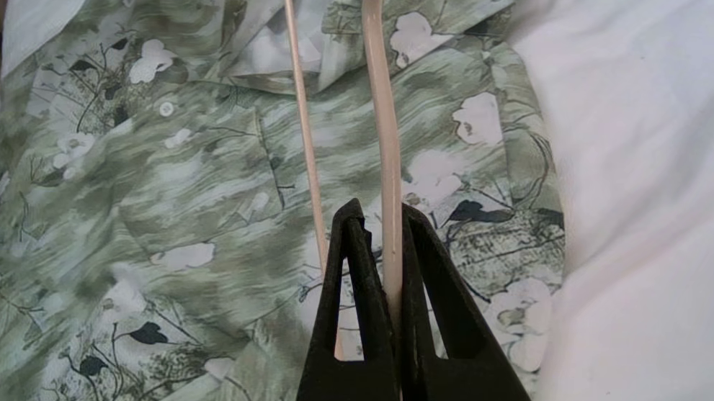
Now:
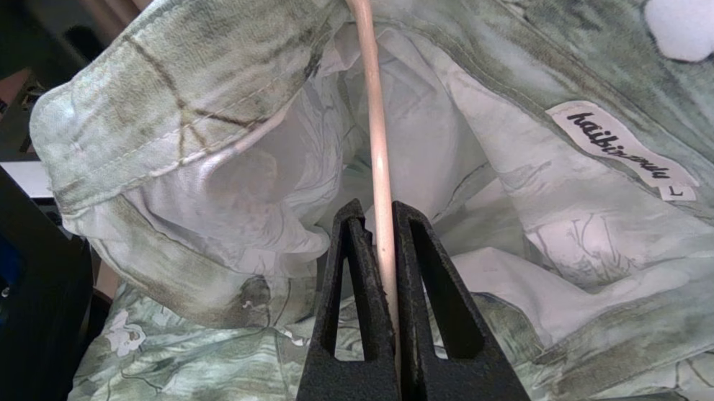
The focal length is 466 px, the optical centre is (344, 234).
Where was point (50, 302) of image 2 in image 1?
out of view
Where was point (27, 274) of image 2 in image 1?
out of view
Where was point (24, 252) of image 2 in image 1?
out of view
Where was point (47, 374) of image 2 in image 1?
out of view
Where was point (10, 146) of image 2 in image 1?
out of view
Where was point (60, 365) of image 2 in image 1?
out of view
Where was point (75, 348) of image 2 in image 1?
out of view
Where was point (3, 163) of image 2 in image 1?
out of view
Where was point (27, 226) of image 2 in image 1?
out of view
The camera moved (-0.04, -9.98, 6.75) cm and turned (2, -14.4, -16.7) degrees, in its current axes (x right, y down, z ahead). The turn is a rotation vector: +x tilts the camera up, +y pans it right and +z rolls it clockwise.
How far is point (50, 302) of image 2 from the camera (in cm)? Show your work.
In image 1: out of view, so can't triangulate
Estimated depth ≈ 40.3 cm
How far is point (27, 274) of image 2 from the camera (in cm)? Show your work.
In image 1: out of view, so can't triangulate
Estimated depth ≈ 37.6 cm
